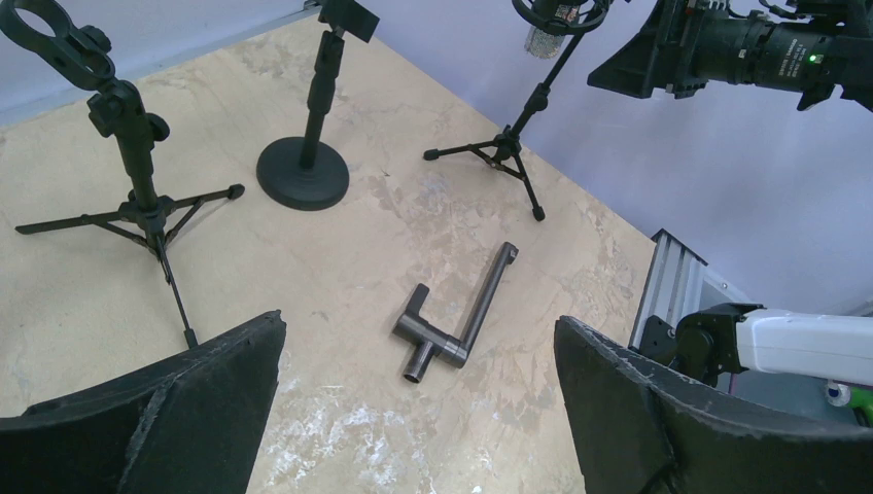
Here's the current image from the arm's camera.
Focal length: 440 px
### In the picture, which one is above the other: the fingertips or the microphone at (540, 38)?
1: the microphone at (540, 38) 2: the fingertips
1

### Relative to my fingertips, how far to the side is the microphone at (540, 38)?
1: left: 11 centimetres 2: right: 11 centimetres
2

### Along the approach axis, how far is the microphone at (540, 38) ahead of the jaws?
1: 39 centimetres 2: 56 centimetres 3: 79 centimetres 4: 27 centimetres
1

